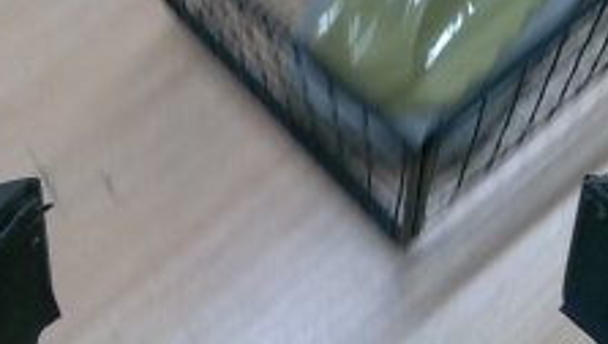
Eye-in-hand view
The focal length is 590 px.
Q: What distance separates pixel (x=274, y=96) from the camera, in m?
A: 0.219 meters
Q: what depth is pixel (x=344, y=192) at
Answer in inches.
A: 8.2 inches
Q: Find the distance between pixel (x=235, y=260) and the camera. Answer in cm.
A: 20.3 centimeters
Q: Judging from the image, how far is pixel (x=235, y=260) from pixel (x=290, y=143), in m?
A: 0.048 meters
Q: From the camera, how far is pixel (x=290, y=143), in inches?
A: 8.6 inches
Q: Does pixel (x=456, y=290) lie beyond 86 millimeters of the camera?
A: Yep
